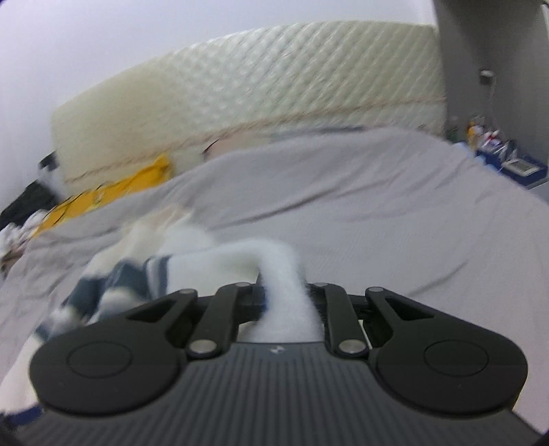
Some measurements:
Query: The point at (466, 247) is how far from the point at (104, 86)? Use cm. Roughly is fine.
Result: 129 centimetres
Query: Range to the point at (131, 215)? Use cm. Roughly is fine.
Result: The depth is 65 centimetres.
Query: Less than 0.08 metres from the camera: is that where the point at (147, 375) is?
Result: Yes.
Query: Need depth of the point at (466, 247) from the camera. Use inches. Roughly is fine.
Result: Somewhere near 14 inches.
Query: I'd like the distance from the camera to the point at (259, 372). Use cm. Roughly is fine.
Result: 5 centimetres.
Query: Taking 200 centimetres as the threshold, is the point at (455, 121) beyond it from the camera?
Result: No.
